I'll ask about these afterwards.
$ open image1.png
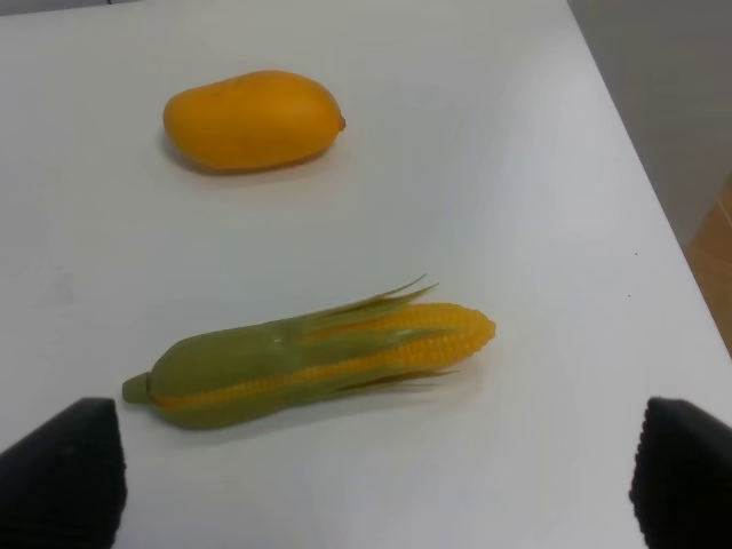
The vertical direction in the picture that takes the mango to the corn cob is down.
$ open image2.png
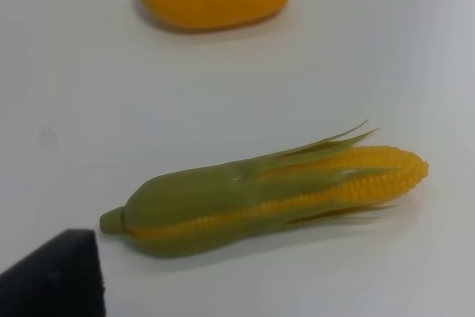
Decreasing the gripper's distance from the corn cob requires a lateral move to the left.
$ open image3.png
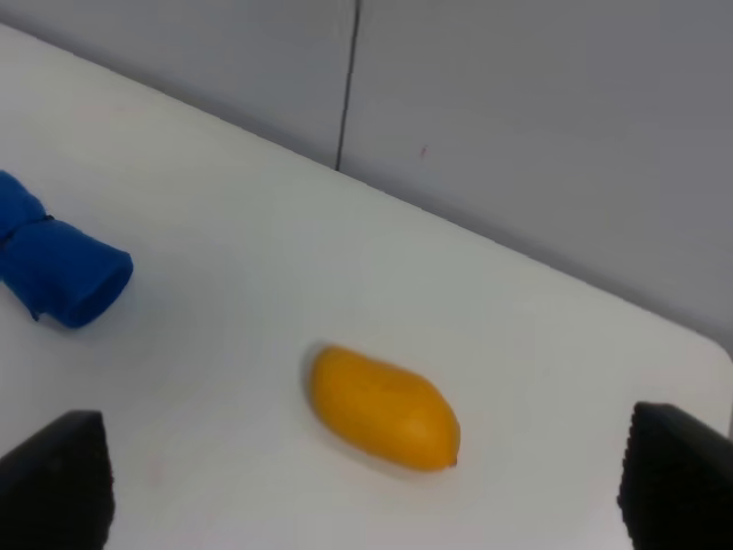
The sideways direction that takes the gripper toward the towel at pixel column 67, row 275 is left.
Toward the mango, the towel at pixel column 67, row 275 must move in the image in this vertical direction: down.
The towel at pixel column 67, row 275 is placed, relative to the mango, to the left in this shot.
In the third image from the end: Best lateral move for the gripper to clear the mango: right.
